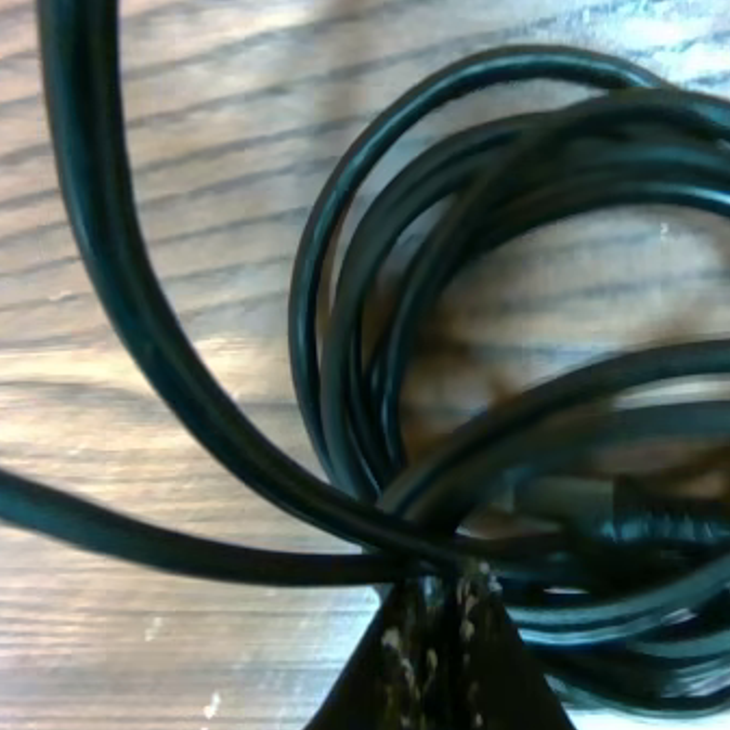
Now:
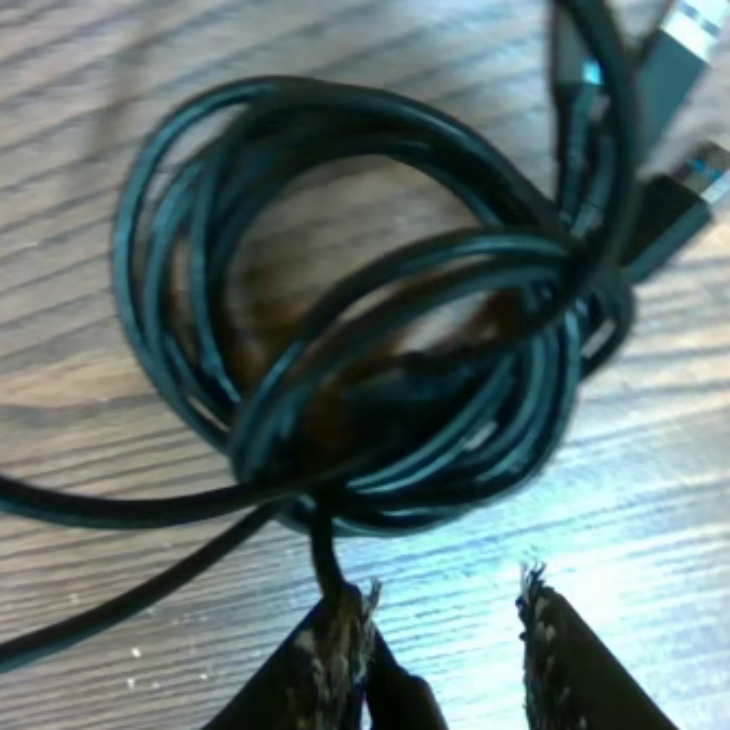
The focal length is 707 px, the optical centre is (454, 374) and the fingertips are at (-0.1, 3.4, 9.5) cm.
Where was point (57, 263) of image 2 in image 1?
[207, 219]
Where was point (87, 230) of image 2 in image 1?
[254, 182]
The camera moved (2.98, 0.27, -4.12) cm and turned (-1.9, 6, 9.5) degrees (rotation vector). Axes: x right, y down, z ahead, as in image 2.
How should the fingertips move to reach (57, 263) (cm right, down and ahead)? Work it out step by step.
Match in image 1: (207, 219)
Lens distortion: small, but the point shifts too little to triangulate reliably
Estimated depth ~ 15.8 cm
Right of the camera = (x - centre x) * depth / focal length = (57 - 454) * 15.8 / 707 = -8.9 cm
Down from the camera = (y - centre y) * depth / focal length = (263 - 374) * 15.8 / 707 = -2.5 cm
Offset = (right, down, depth) - fingertips = (-8.9, -2.5, 15.8) - (-0.1, 3.4, 9.5) = (-8.8, -5.9, 6.3) cm
Between the fingers? no
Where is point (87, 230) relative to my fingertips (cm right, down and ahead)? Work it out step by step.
Match in image 1: (254, 182)
Lens distortion: small
Without the rotation = (254, 182) rotated by (1.9, -6, -9.5) degrees = (136, 193)
Disparity in x = 136 - 87 = 49 px
Pixels from centre = 136 - 454 = -318 px
Depth = (focal length * move right - pixels from centre * move ahead) / disparity = (707 * 2.98 - (-318) * (-4.12)) / 49 = (2106.86 - 1310.16) / 49 = 796.7 / 49 = 16.3 cm
Right of the camera = (x - centre x) * depth / focal length = (87 - 454) * 16.3 / 707 = -8.5 cm
Down from the camera = (y - centre y) * depth / focal length = (230 - 374) * 16.3 / 707 = -3.3 cm
Offset = (right, down, depth) - fingertips = (-8.5, -3.3, 16.3) - (-0.1, 3.4, 9.5) = (-8.4, -6.7, 6.8) cm
Between the fingers? no
